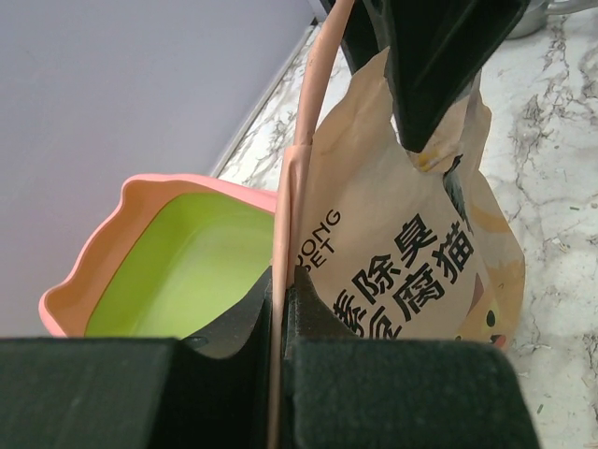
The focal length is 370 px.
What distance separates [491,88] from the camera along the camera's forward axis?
1.542ft

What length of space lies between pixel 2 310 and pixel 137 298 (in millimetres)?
177

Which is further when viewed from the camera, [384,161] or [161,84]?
[161,84]

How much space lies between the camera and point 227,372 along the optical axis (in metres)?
0.044

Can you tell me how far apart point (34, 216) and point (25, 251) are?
5.1cm

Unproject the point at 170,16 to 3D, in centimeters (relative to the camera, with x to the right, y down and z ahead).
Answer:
(-22.9, -36.9, 62.8)

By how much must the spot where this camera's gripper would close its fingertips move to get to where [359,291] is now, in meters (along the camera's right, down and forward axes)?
(0.033, 0.009, 0.016)

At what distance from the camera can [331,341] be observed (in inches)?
1.33

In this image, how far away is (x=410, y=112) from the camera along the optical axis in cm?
17.9

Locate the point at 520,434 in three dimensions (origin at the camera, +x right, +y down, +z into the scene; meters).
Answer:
(0.017, 0.016, 0.029)

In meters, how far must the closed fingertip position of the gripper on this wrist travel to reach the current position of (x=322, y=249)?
0.019

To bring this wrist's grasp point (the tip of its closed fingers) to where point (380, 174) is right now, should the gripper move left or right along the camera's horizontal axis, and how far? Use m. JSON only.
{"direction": "right", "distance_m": 0.042}

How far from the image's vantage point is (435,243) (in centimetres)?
18.7

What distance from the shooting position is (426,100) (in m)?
0.177

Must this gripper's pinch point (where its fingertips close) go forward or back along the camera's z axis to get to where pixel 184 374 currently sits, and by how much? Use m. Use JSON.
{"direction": "back", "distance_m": 0.115}

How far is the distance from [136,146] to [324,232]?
568mm

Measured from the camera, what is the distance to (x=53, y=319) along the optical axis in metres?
0.427

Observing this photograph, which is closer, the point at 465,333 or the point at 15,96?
the point at 465,333

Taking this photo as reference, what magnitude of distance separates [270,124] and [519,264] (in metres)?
0.547

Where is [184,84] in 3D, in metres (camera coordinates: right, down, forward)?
(-0.216, -0.265, 0.668)

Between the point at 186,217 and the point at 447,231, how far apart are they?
19.04 inches

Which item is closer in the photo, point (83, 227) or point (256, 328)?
point (256, 328)

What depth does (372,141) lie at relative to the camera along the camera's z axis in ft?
0.523

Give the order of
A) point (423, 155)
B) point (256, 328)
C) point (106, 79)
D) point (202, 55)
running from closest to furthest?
point (256, 328)
point (423, 155)
point (106, 79)
point (202, 55)

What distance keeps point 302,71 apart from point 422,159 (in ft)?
2.092

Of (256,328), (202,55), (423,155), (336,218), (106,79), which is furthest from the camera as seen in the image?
(202,55)

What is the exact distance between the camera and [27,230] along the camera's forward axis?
52.2 centimetres
